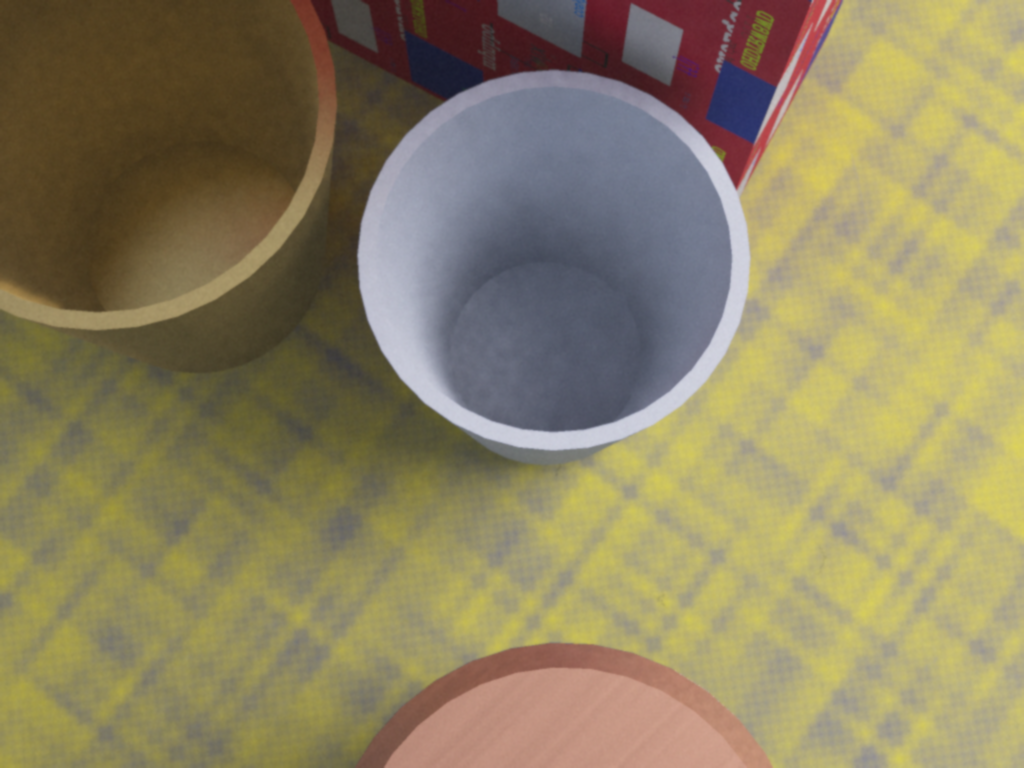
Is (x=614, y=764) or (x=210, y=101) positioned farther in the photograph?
(x=210, y=101)

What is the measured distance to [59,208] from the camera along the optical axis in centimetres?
38.8

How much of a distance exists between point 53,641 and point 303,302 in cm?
9.0

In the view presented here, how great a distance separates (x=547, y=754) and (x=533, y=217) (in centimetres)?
13.5

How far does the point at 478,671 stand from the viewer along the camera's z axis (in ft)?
0.932

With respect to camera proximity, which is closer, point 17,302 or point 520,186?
point 17,302

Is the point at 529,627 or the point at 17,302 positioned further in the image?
the point at 529,627

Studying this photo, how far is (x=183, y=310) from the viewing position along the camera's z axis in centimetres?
30.7

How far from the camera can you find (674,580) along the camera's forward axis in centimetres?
39.5

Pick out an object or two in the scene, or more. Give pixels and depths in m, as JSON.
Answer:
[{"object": "cup", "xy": [553, 263], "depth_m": 0.404}]

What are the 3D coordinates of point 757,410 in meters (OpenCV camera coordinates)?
(0.054, 0.006, 0.402)

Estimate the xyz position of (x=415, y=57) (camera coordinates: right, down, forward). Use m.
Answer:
(-0.021, -0.070, 0.396)

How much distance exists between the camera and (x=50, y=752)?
388mm

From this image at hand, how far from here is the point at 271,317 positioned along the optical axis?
1.194ft

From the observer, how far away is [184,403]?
0.402 m

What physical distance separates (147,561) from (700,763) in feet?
0.522

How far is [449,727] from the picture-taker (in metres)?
0.281

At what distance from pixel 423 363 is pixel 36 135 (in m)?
0.094
